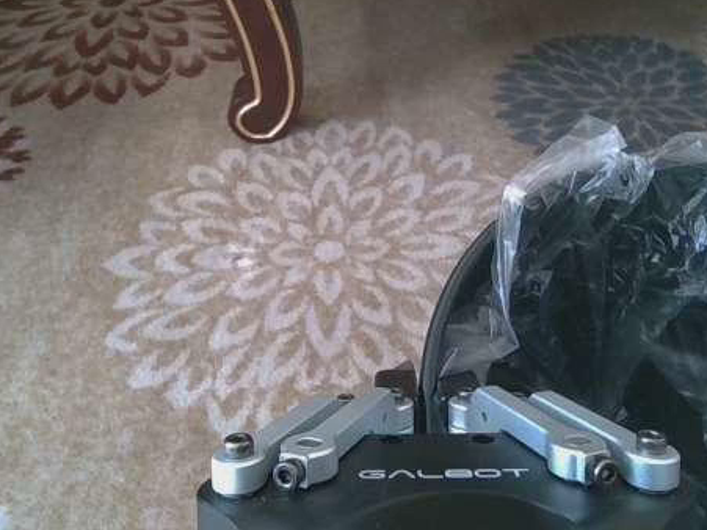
Determine whether the curved table leg @ (256, 13) is positioned at a distance of less than 90 cm from the camera. True or false?
true
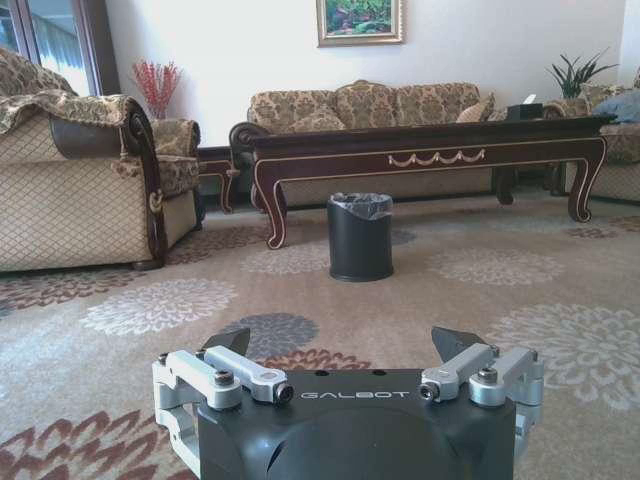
Determine whether the point at (561, 442) is positioned at a distance of less than 40 cm from the camera. True or false?
false
